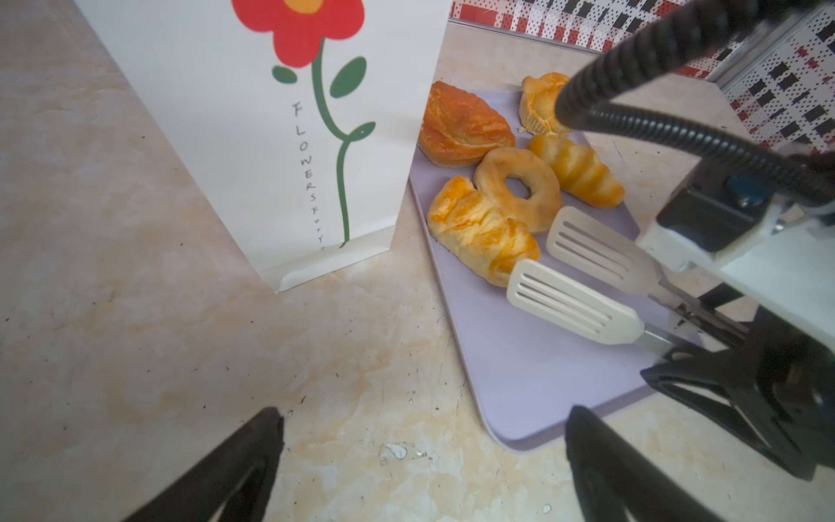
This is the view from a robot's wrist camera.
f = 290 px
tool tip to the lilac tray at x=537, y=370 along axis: 0.134 meters
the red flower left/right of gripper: left
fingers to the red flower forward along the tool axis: 0.054 meters
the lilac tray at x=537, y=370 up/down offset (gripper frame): 0.120 meters down
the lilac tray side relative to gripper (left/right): right
